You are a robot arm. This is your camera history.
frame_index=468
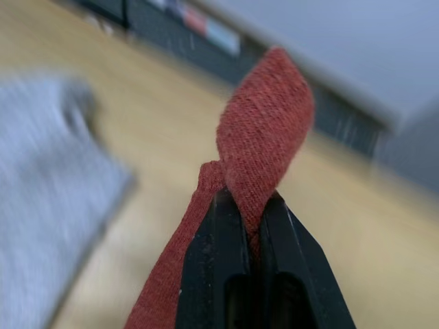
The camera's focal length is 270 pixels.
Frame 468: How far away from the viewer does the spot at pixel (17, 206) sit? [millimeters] 125 mm.
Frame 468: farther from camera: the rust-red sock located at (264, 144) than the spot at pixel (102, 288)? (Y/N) N.
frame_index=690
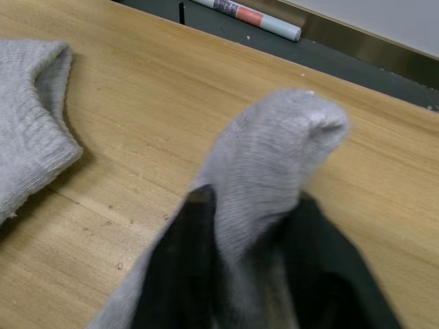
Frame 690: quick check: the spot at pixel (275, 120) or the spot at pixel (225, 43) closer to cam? The spot at pixel (275, 120).
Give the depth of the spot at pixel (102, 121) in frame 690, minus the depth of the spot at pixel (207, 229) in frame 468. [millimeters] 60 mm.
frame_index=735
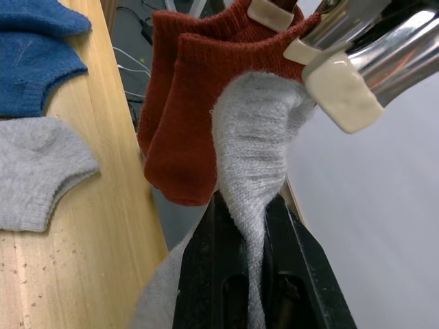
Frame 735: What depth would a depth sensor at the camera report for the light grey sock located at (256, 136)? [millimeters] 69 mm.
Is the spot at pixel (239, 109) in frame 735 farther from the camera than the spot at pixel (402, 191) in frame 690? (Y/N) N.
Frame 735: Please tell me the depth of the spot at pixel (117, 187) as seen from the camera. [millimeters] 234 mm.
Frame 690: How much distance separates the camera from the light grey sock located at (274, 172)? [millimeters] 70 mm.
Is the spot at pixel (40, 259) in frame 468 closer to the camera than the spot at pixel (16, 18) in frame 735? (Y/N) Y.
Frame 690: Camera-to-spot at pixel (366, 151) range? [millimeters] 123 mm.
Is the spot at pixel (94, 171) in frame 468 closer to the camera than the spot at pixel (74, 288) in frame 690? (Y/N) N.
